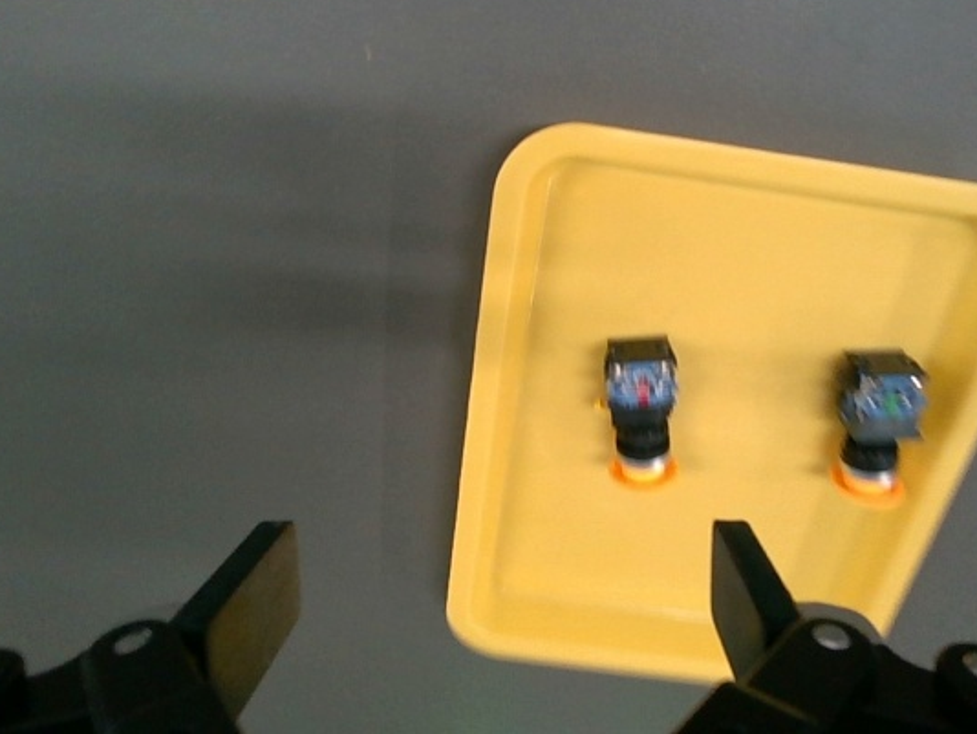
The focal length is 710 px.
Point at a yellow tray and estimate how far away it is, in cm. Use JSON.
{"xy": [774, 262], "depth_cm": 36.2}
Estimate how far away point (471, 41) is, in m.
0.322
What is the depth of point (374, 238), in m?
0.362
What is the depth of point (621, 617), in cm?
46.0
